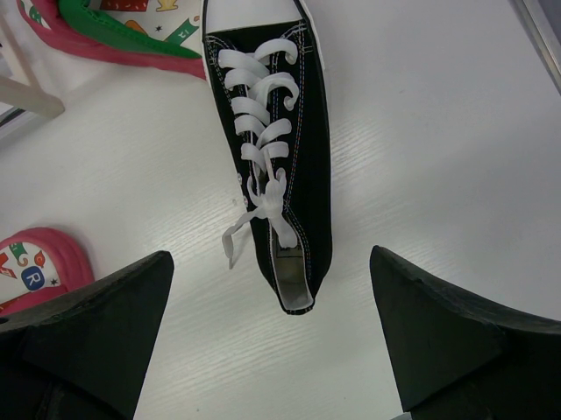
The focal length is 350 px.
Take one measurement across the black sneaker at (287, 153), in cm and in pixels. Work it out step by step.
True size ~ 7.1 cm
Endpoints: (234, 159), (328, 149)
Apparent size = sqrt((328 - 234)**2 + (159 - 149)**2) = 95 px
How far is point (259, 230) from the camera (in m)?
0.250
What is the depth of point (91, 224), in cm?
33.6
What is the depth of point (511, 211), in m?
0.293
